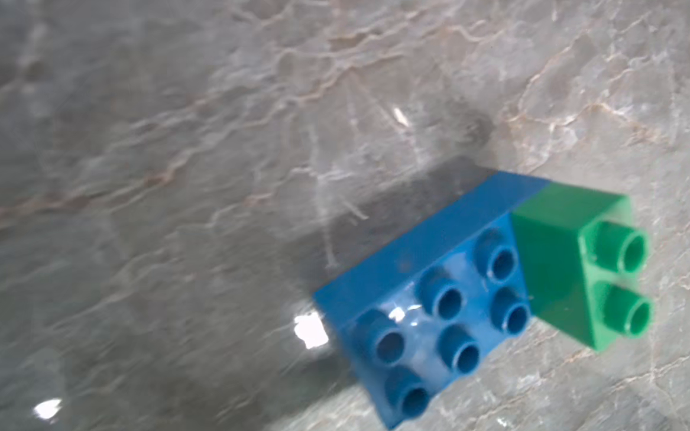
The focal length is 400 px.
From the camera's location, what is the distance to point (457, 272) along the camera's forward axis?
88 millimetres

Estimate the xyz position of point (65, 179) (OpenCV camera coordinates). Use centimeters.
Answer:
(-4.9, -0.6, 7.3)

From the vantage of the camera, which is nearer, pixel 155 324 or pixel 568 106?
pixel 155 324

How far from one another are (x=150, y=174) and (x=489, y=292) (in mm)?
77

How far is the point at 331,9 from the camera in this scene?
8.5 cm

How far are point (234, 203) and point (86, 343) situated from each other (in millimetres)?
38

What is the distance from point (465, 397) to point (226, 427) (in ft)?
0.246

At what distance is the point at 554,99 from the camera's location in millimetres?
114

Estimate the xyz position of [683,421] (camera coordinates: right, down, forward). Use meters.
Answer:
(0.182, 0.104, 0.198)

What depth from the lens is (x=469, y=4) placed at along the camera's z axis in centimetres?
9.7

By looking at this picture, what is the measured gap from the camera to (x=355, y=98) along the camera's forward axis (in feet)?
0.297

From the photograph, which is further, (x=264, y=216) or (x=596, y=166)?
(x=596, y=166)

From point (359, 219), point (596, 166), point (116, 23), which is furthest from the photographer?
point (596, 166)

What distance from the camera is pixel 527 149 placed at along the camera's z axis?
0.114 m

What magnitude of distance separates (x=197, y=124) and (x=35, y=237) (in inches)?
1.33

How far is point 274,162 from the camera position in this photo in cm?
8.6

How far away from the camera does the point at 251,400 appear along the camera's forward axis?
9.6 centimetres
